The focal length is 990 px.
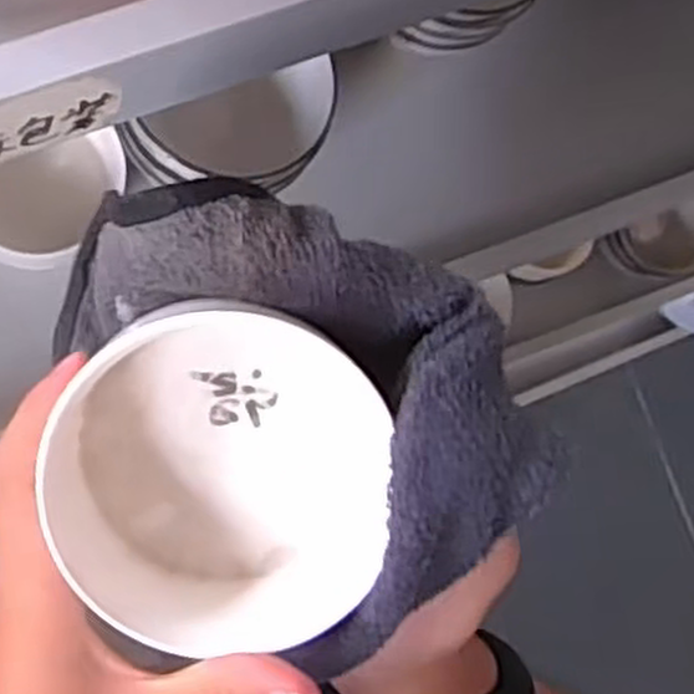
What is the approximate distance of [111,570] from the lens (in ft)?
0.967

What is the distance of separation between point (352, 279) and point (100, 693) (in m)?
0.141

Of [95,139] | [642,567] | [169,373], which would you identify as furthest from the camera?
[642,567]

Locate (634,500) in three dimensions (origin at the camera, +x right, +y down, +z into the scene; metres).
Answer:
(0.487, 0.275, 1.837)

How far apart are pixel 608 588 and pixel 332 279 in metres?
1.755

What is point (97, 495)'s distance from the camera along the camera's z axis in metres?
0.311

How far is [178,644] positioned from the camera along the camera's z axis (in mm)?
287

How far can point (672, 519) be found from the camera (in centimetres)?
179.3

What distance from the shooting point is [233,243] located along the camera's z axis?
271mm

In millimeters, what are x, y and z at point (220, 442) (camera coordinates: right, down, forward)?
(-40, 30, 310)

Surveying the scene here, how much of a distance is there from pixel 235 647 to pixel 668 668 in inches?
70.43

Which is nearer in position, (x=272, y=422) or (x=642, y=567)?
(x=272, y=422)

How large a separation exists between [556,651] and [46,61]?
1.873m

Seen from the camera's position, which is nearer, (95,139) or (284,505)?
(284,505)

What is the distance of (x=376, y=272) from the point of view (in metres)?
0.282

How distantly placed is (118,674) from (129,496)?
58 millimetres

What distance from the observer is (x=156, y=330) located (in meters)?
0.275

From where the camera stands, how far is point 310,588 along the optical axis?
0.312m

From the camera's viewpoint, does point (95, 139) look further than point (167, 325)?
Yes

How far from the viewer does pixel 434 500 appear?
268mm

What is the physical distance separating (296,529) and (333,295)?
8.4 centimetres

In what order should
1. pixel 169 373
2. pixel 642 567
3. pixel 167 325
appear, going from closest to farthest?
pixel 167 325, pixel 169 373, pixel 642 567

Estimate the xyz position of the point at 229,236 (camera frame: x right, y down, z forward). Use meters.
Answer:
(-0.032, -0.029, 0.270)
